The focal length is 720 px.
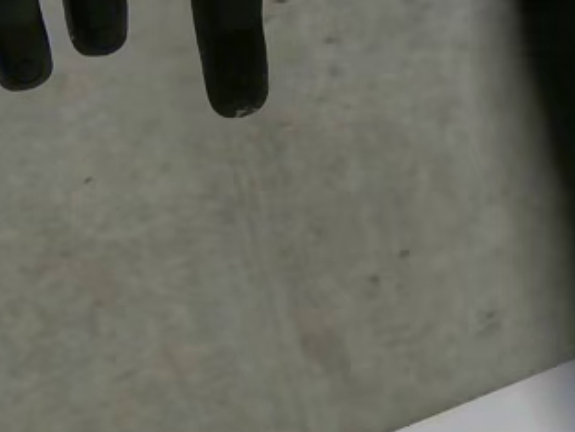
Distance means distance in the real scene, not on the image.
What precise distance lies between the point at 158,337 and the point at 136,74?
0.761 ft

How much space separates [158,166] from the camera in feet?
2.093

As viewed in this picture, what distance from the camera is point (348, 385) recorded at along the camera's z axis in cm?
70.0

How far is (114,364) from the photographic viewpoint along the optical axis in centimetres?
62.6

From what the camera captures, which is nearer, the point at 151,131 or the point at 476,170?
the point at 151,131

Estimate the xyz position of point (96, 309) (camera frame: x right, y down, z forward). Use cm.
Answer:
(-16.8, 8.2, 62.0)

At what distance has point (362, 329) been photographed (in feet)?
2.310

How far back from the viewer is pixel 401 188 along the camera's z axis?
2.347ft

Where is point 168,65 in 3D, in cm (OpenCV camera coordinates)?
(-10.5, -13.1, 64.0)

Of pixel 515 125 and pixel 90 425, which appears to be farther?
pixel 515 125

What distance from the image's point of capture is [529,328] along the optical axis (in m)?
0.766

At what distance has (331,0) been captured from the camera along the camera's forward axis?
2.262ft

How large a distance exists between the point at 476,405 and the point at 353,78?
0.346 m

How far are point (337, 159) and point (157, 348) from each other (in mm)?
244

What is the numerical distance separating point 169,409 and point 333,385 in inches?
6.34

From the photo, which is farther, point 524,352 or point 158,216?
point 524,352

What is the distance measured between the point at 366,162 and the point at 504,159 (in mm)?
152

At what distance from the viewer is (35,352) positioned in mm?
603

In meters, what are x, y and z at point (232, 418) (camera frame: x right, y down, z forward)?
(-0.052, 0.190, 0.661)

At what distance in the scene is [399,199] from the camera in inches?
28.13

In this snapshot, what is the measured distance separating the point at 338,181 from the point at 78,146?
0.794 ft
